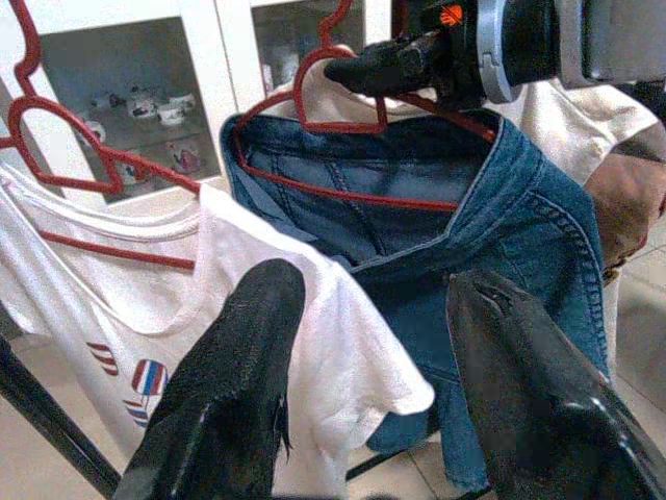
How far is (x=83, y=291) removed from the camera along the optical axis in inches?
14.11

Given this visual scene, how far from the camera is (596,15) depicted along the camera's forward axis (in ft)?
0.635

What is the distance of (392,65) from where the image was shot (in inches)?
10.02

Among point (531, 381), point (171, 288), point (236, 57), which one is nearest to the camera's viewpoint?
point (531, 381)

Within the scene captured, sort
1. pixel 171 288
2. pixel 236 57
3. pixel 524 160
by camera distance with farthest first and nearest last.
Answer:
pixel 236 57, pixel 171 288, pixel 524 160

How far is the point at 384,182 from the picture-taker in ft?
1.136

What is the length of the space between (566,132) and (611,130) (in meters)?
0.031

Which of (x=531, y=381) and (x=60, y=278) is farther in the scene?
(x=60, y=278)

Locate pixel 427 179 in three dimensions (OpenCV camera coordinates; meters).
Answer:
(0.070, -0.054, 0.331)

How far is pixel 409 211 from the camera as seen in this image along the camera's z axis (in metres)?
0.341

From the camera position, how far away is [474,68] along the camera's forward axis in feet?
0.766

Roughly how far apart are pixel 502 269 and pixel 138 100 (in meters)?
0.829

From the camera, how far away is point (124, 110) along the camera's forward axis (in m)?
0.866

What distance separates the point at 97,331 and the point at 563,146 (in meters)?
0.431

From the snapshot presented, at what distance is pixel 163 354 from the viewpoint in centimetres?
37.1

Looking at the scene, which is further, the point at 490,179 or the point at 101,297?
the point at 101,297

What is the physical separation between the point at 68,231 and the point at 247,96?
23.77 inches

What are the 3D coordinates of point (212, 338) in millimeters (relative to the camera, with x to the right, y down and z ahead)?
(-21, 15, 72)

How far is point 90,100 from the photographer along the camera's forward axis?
0.824m

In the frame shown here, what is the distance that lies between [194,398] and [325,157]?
0.320m

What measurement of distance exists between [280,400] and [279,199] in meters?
0.329

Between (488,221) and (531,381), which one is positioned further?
(488,221)

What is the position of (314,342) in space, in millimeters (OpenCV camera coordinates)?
(-15, 63, 289)
